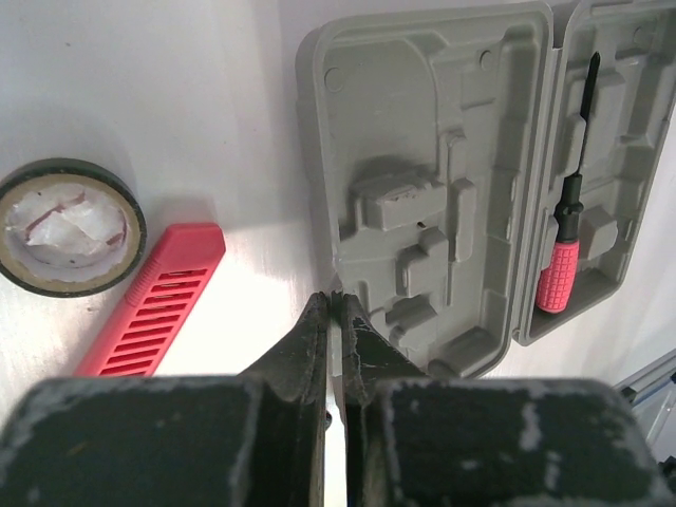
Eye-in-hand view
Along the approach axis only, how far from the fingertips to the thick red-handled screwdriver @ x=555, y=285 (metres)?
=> About 0.072 metres.
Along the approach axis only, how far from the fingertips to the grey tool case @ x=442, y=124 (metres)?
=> About 0.079 metres.
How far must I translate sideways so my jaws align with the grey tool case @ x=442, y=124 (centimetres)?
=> 4.7 centimetres to the right.
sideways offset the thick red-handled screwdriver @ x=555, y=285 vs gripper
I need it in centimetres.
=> 14.1 centimetres to the right.
